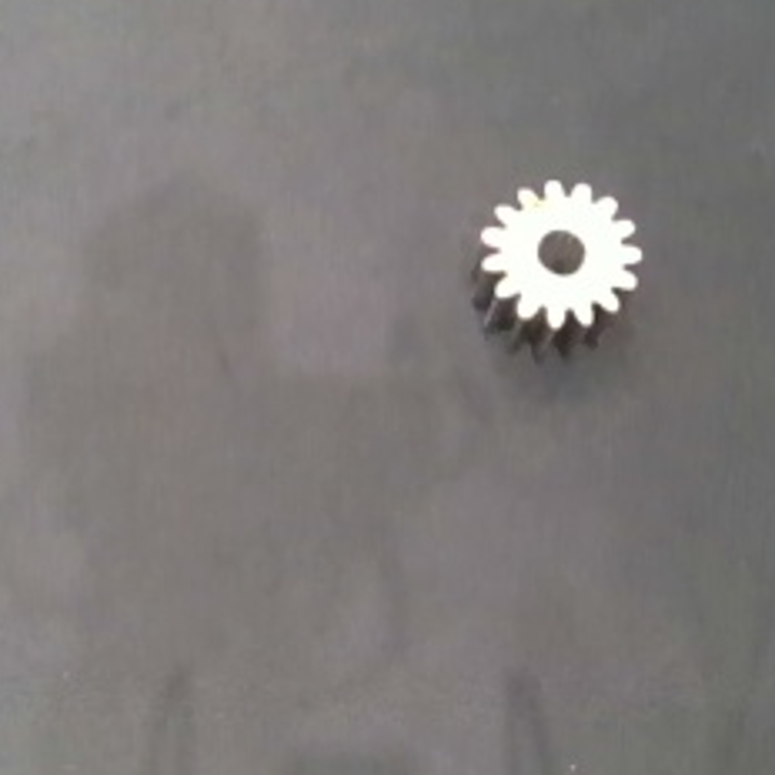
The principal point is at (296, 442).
Suppose the camera sits at the origin with axes x right, y down, z forward. Where, in m, is the smaller gear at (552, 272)? -> (0.087, -0.058, 0.368)
